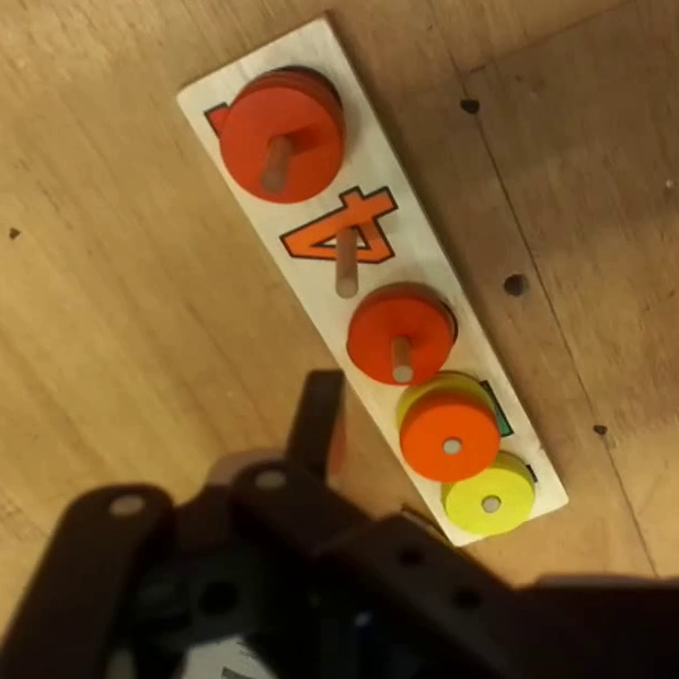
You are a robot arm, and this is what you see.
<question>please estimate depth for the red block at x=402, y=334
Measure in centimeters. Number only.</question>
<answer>27.8</answer>
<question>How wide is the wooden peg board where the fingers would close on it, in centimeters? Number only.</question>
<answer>5.6</answer>
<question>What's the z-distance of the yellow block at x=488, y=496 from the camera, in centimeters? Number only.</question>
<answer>31.4</answer>
